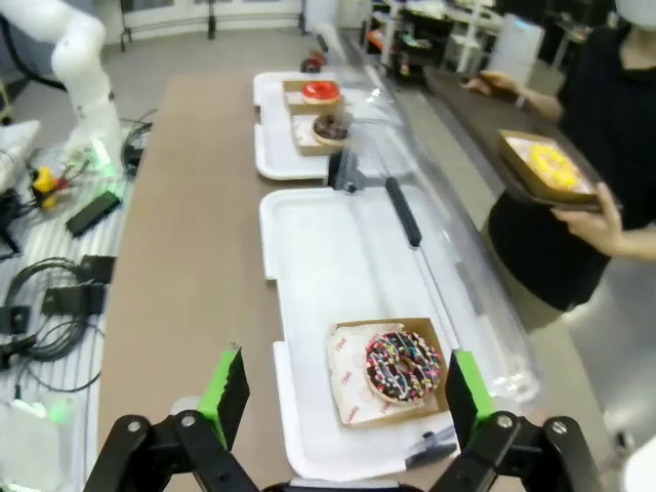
**Question:** Can you tell how far the spot at <394, 260> is from the camera?
**Answer:** 570 millimetres

**Question:** From the camera's point of view, which is nearer: the spot at <499, 358> or the spot at <207, 424>?
**Answer:** the spot at <207, 424>

**Question:** How far from the camera would you say the spot at <343, 444> is?
**Answer:** 390 millimetres

**Question:** Estimate the camera's range to the spot at <611, 233>.
**Answer:** 445 millimetres

**Question:** which one closer to camera, the spot at <422, 38> or the spot at <122, 50>?
**Answer:** the spot at <422, 38>

